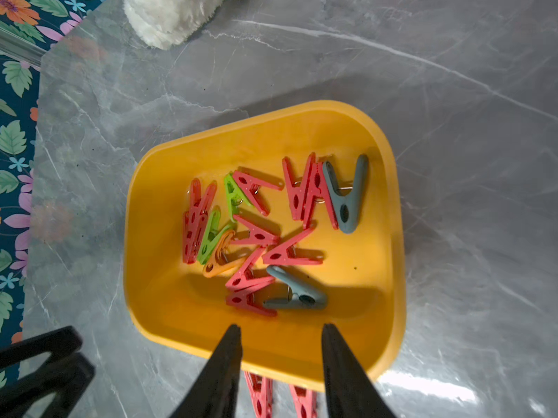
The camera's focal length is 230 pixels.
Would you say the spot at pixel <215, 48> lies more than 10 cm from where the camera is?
yes
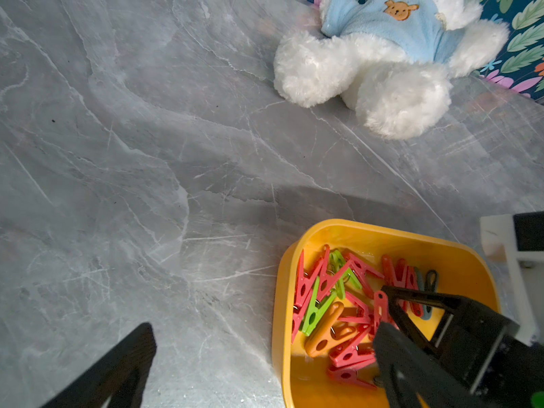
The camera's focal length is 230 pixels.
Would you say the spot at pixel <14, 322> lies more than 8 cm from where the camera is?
yes
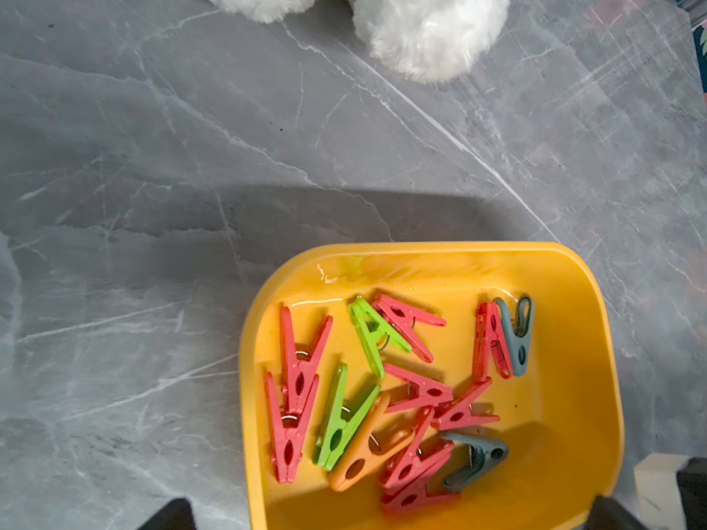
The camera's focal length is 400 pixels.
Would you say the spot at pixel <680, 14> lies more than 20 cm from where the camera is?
yes
